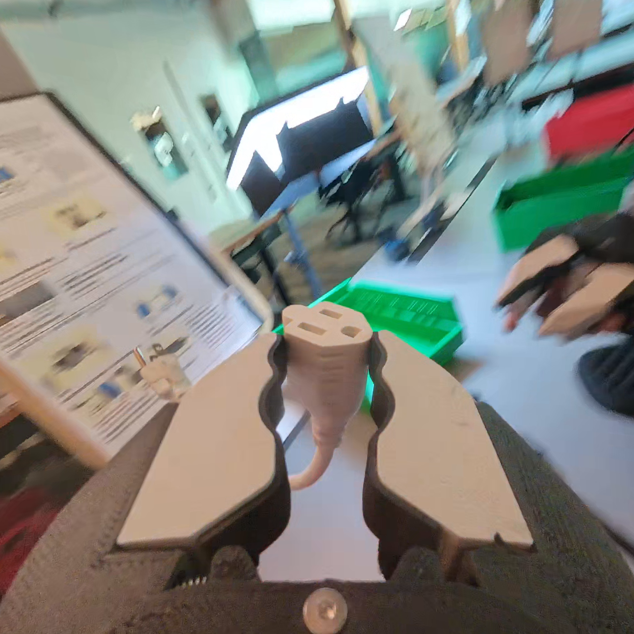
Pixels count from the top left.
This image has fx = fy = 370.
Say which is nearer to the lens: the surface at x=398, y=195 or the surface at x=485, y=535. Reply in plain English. Of the surface at x=398, y=195 and the surface at x=485, y=535, the one in front from the camera's view is the surface at x=485, y=535.
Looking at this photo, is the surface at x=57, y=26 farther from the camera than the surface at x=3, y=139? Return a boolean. True
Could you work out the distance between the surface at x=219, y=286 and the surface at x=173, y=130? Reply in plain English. distance from the surface at x=219, y=286 to the surface at x=173, y=130 is roughly 5.53 m
